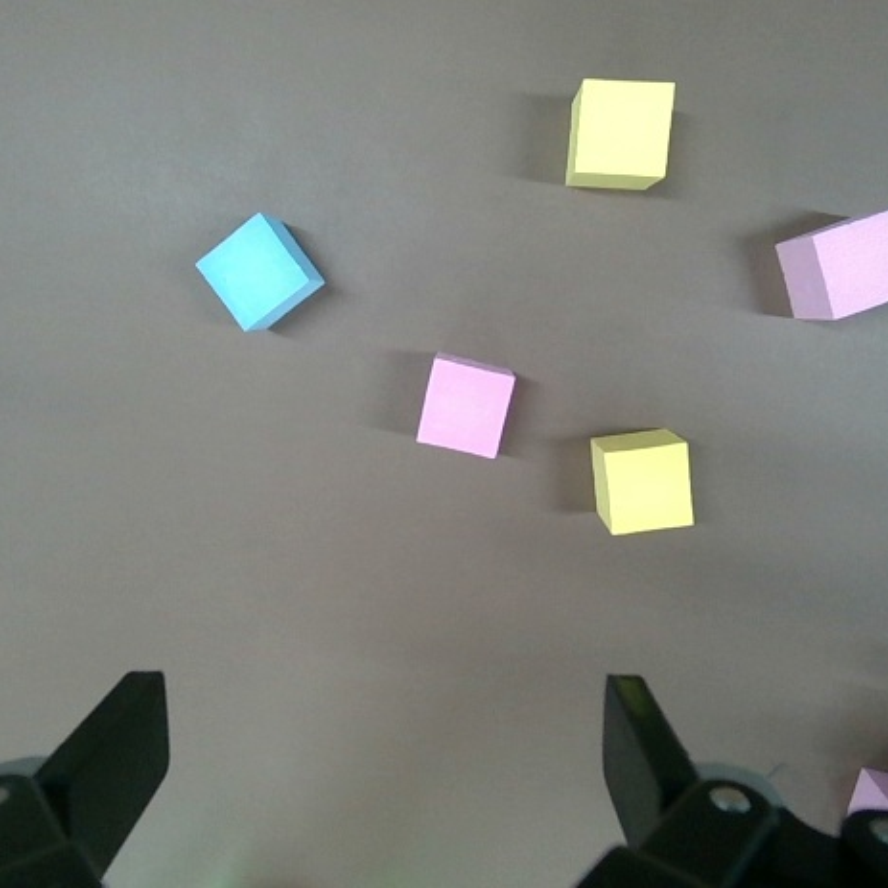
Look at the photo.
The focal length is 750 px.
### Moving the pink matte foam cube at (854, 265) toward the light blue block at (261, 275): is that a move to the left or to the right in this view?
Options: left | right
left

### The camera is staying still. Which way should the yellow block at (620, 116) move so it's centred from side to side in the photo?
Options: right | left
left

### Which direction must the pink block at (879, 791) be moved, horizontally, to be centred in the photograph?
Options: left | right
left

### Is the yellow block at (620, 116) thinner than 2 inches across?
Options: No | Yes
No

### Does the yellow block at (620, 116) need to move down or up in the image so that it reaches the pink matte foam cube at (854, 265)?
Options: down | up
down

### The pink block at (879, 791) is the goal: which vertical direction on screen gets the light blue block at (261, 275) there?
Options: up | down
down

